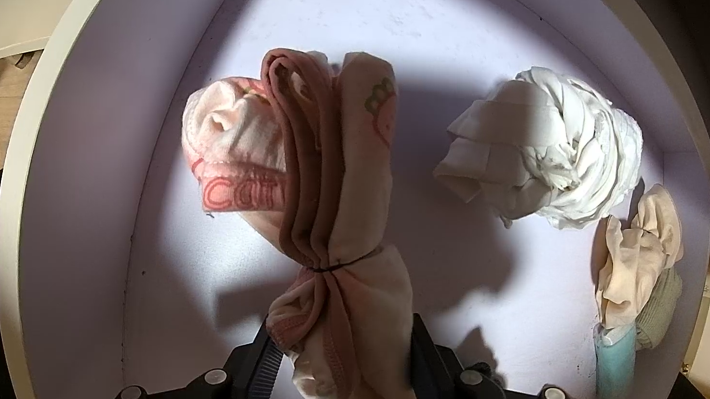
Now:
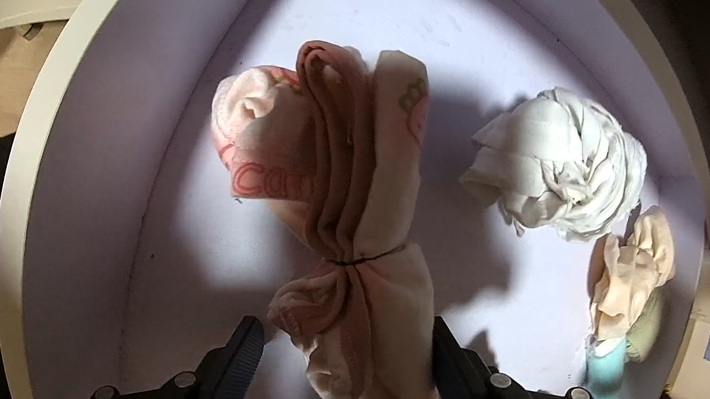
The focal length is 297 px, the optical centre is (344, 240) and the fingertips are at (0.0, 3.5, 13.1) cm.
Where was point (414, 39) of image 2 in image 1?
[383, 34]
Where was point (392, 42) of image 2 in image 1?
[360, 40]
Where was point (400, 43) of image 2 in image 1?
[368, 41]
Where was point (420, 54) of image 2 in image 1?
[389, 49]
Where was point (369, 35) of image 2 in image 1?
[336, 36]
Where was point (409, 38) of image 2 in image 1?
[378, 34]
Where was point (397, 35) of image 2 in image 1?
[365, 33]
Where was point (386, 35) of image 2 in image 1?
[354, 34]
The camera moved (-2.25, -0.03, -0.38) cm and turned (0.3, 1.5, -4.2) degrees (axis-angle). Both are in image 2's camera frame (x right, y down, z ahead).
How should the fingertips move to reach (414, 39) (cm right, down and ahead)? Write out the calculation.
Same point in image 1: (383, 34)
Lens distortion: too large to triangulate
Depth: about 14.6 cm
Right of the camera: about 4.3 cm
Down from the camera: about -12.2 cm
From the fingertips = (right, down, depth) - fingertips = (4.3, -12.2, 14.6) - (0.0, 3.5, 13.1) = (4.3, -15.7, 1.5) cm
Between the fingers? no
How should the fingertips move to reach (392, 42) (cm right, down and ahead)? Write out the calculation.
Same point in image 1: (360, 40)
Lens distortion: too large to triangulate
Depth: about 14.4 cm
Right of the camera: about 2.8 cm
Down from the camera: about -11.6 cm
From the fingertips = (right, down, depth) - fingertips = (2.8, -11.6, 14.4) - (0.0, 3.5, 13.1) = (2.8, -15.1, 1.3) cm
Between the fingers? no
